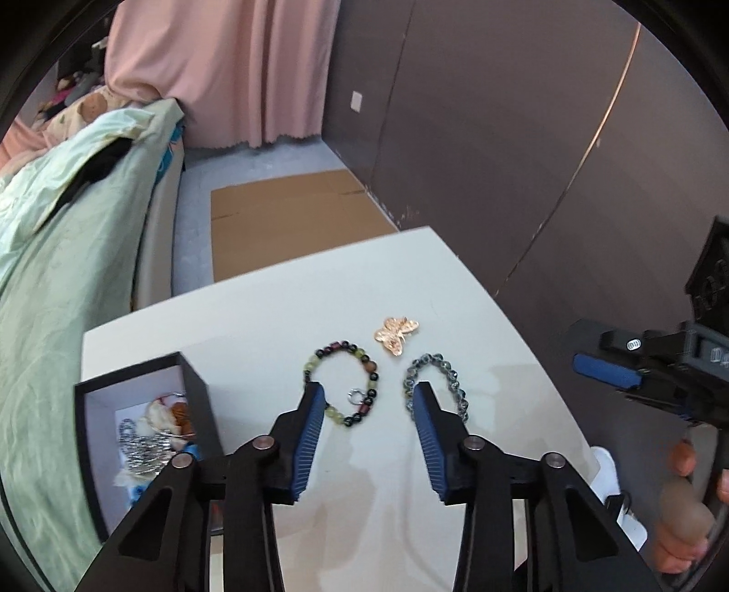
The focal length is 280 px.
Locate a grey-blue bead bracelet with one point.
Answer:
(456, 382)

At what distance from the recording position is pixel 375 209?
1082 mm

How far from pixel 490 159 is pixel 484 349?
0.550 metres

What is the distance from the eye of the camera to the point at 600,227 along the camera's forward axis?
14.68 inches

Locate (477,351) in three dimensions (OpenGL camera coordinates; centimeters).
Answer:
(10.5, -3.3, -25.0)

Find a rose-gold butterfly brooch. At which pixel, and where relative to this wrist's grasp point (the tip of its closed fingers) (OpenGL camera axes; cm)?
[395,335], offset (2.6, 1.8, -11.4)

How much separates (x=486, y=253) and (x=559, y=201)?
0.259 m

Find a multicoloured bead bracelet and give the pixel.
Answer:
(374,378)

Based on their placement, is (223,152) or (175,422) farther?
(223,152)

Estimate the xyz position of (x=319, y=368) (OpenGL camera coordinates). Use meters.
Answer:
(-0.037, -0.041, -0.220)

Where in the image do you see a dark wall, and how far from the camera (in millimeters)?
(501, 136), 500 millimeters

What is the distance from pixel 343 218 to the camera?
1.015 metres

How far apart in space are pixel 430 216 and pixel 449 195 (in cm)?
12.3

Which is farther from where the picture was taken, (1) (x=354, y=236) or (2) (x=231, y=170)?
(2) (x=231, y=170)

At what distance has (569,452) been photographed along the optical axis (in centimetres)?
19.6

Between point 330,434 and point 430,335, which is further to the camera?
point 430,335

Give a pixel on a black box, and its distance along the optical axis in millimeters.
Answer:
(201, 400), 163 millimeters

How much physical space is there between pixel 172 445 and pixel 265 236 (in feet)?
2.883

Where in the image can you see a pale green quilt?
(68, 273)

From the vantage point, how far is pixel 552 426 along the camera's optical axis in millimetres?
211

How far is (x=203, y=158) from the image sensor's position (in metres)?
1.202

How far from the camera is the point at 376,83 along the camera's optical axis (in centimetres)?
82.0

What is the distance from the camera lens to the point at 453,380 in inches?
8.90
